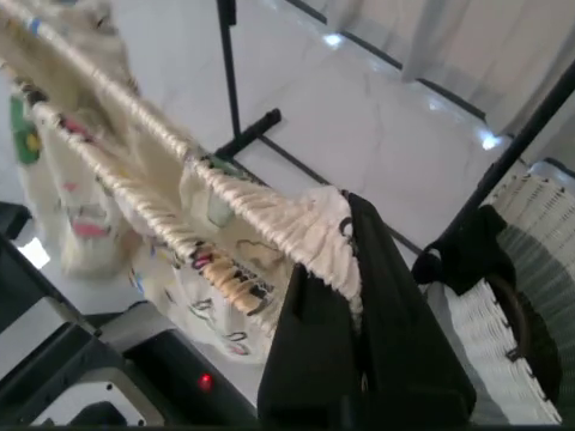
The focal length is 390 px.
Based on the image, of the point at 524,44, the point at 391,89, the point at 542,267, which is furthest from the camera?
the point at 391,89

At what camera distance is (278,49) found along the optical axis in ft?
5.269

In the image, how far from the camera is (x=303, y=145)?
1.348m

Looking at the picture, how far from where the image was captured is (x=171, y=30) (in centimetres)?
162.0

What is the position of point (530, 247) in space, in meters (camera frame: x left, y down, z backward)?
(-0.553, 0.073, -0.854)

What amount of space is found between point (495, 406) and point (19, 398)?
0.737 metres

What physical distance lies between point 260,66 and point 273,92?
0.508ft

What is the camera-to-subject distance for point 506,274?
23.63 inches

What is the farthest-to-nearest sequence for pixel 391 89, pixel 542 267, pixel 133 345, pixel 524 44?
pixel 391 89
pixel 524 44
pixel 542 267
pixel 133 345

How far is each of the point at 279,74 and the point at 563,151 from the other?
1.061 metres

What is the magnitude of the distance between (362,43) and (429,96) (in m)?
0.371

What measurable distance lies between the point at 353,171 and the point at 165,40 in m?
0.954

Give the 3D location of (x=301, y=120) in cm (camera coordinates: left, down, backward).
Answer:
(-5.0, -34.4, -140.9)

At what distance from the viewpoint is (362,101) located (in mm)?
1473

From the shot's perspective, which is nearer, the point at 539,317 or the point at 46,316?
the point at 46,316

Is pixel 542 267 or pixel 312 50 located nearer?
pixel 542 267

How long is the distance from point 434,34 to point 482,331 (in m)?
1.137

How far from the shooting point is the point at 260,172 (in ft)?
4.185

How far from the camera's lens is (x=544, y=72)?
115.0cm

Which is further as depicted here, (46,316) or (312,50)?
(312,50)

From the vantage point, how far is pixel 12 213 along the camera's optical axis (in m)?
1.117

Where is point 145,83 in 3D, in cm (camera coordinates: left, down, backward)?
(52.3, -48.9, -145.7)

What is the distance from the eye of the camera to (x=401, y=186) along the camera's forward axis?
4.191 ft
